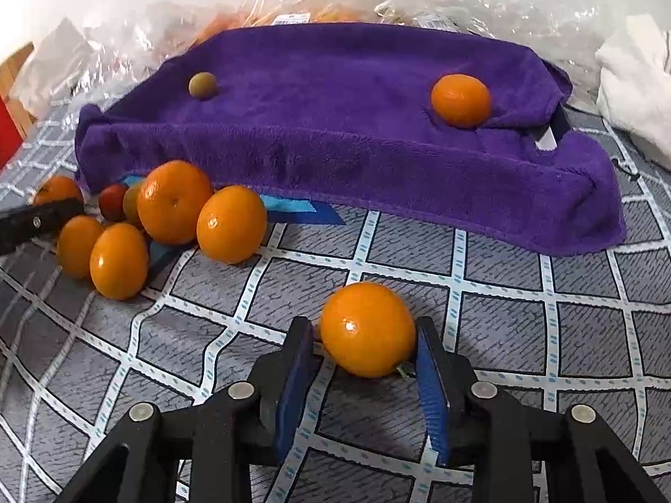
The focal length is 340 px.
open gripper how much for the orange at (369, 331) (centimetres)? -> 3.0 cm
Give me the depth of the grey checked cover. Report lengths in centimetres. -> 11.0 cm
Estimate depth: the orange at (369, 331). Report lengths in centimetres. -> 10.5 cm
